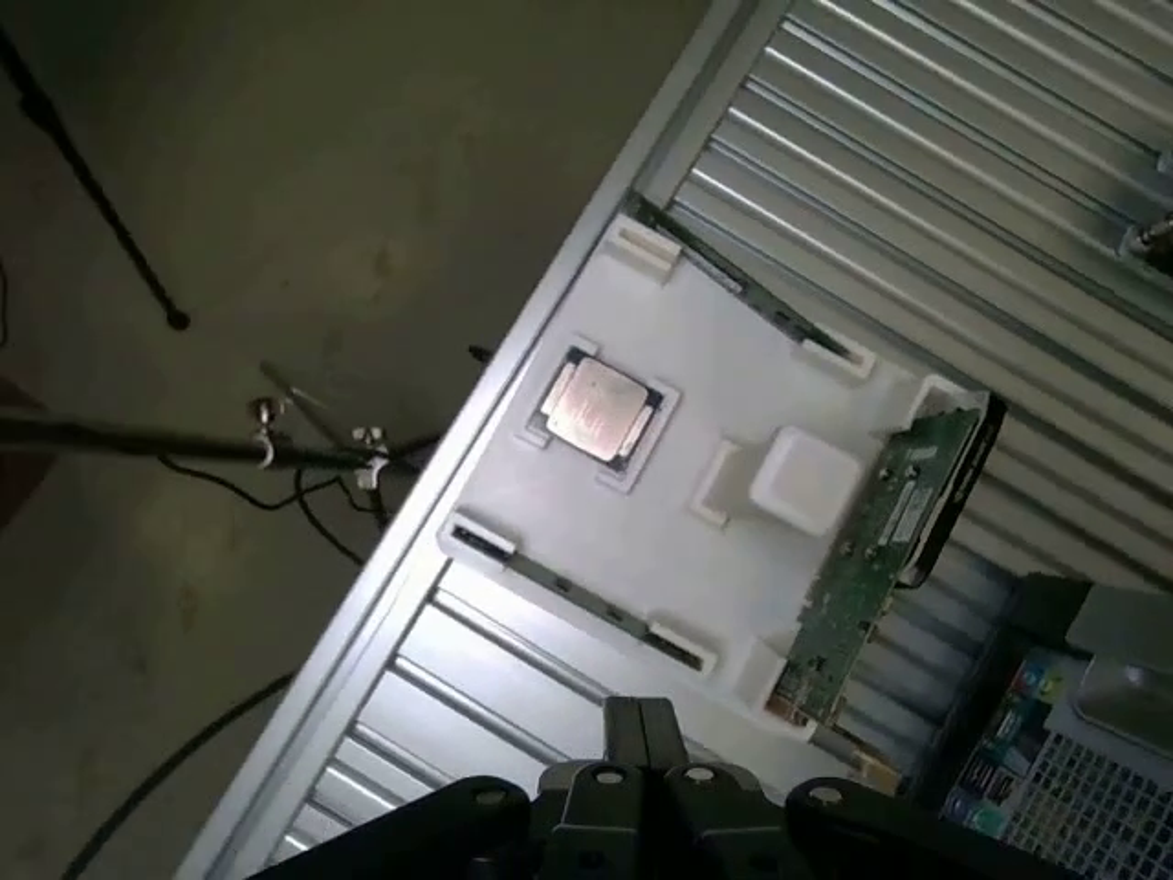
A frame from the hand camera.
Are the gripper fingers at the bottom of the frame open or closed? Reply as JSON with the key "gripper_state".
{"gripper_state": "closed"}
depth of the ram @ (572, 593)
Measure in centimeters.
~34.6 centimeters
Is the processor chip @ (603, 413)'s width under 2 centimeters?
nope
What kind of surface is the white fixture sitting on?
It's sitting on a silver metal tabletop with parallel grooves or slats.
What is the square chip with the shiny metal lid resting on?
The chip is resting on the white fixture, between its raised corner brackets.
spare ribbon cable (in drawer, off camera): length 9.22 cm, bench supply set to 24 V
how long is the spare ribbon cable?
The spare ribbon cable is 9.22 cm long.
